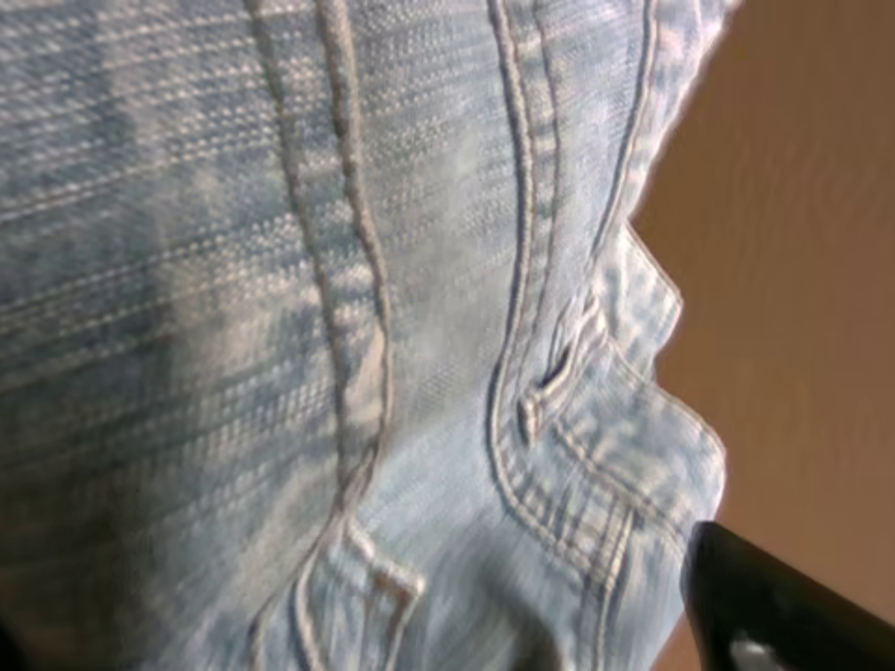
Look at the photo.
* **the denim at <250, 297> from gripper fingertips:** 2.1 in
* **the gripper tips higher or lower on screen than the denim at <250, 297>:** lower
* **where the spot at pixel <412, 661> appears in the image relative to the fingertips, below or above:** below
